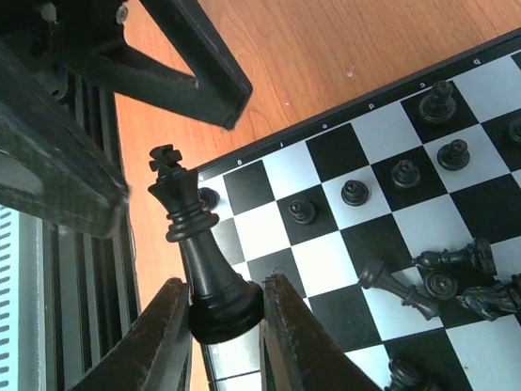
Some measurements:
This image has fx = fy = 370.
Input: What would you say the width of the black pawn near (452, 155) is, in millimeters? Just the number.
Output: 18
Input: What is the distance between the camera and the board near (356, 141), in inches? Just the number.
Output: 9.2
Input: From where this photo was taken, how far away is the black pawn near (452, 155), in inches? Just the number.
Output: 7.8
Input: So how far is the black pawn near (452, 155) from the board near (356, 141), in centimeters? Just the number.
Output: 5.4
